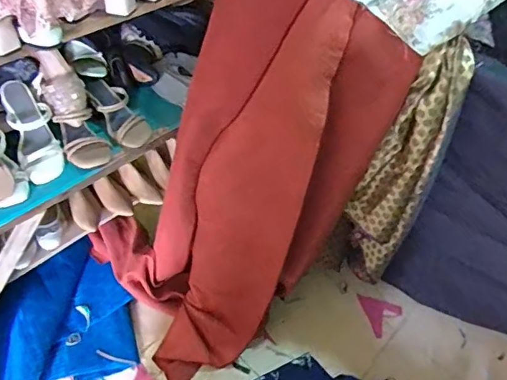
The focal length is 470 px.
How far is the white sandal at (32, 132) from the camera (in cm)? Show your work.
Edge pixels: (15, 80), (49, 182)
True size ~ 22.3 cm
Size in the image = sqrt((49 - 15)**2 + (182 - 80)**2) = 108 px
Depth = focal length * true size / size in the image = 470 * 22.3 / 108 = 97.0 cm
